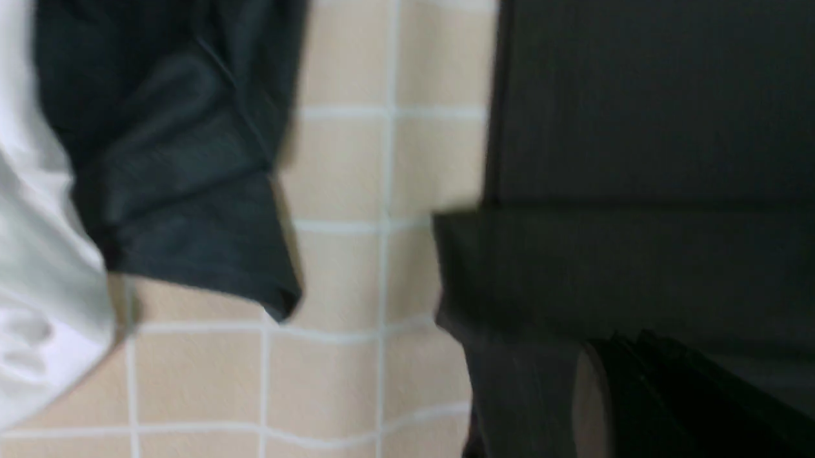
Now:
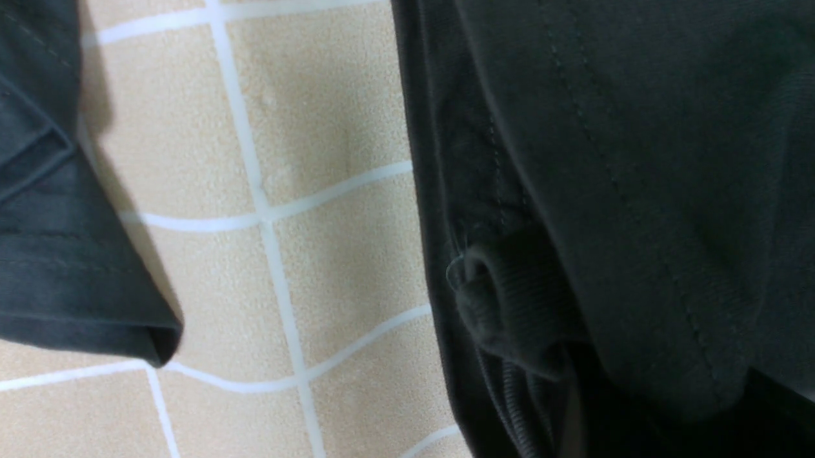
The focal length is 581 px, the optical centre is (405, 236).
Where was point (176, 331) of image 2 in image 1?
[296, 298]
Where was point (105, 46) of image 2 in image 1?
[302, 115]
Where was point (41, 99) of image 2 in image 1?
[265, 139]
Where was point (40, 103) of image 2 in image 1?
[264, 141]
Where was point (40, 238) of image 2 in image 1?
[234, 223]
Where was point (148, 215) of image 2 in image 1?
[300, 222]
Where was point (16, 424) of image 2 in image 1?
[159, 357]
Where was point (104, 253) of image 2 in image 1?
[272, 241]
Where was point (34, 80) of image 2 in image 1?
[264, 128]
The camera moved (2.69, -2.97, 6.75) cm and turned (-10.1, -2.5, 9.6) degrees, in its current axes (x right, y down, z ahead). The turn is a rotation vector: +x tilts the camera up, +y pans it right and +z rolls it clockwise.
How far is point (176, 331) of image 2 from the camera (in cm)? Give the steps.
In image 1: (296, 298)
Lens distortion: small
Without the rotation = (296, 298) rotated by (10.1, 2.5, -9.6) degrees = (326, 211)
Parallax in x = 326 − 176 = 150 px
Pixels from centre = 326 − 405 = -79 px
Depth = (focal length × move right − pixels from centre × move ahead) ÷ parallax = (581 × 2.69 − (-79) × 6.75) ÷ 150 = (1562.89 − (-533.25)) ÷ 150 = 2096.14 ÷ 150 = 14.0 cm
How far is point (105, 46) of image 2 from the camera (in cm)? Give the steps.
In image 1: (302, 115)
Lens distortion: small
Without the rotation = (302, 115) rotated by (10.1, 2.5, -9.6) degrees = (295, 23)
Parallax in x = 295 − 105 = 190 px
Pixels from centre = 295 − 405 = -110 px
Depth = (focal length × move right − pixels from centre × move ahead) ÷ parallax = (581 × 2.69 − (-110) × 6.75) ÷ 190 = (1562.89 − (-742.5)) ÷ 190 = 2305.39 ÷ 190 = 12.1 cm
